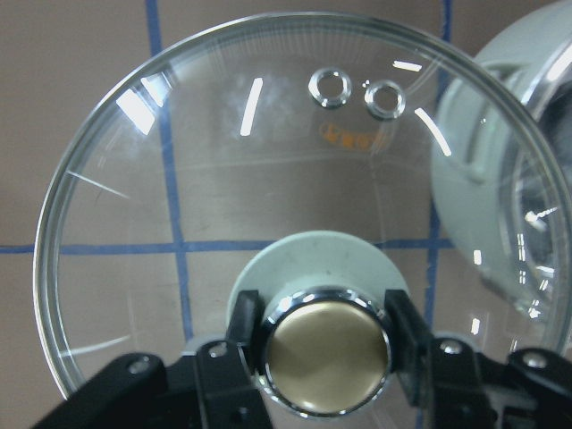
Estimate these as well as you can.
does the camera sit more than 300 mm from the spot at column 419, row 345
No
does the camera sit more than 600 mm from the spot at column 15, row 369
No
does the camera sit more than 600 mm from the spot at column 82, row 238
No
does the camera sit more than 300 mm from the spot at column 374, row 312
No
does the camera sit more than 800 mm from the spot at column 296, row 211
No
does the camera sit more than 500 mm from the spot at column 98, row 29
No
